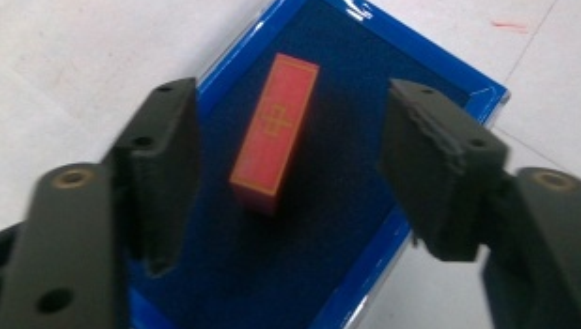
Query: How far is the red block @ <275, 130> from where the picture was taken? Use a full sentence.
Result: The camera's distance to the red block @ <275, 130> comes out to 89 mm.
Query: How much more depth does point <149, 46> have than point <269, 173>? Use a full sentence.
Result: Point <149, 46> sits deeper in the scene than point <269, 173>, by 69 mm.
Query: Would you say point <322, 78> sits under 80 mm away from the camera?
Result: no
Query: What's the 3D distance the red block @ <275, 130> to point <322, 78>? Use a full sentence.
Result: A straight line from the red block @ <275, 130> to point <322, 78> would be 57 mm long.
Query: Could you check which is nearer to the camera, point <358, 245> or point <85, 93>? Use a full sentence.
Result: In the comparison between point <358, 245> and point <85, 93>, the closer to the camera is point <358, 245>.
Query: Estimate depth: point <36, 49>. Tell me briefly.
Result: The distance between the lens and point <36, 49> is 154 mm.
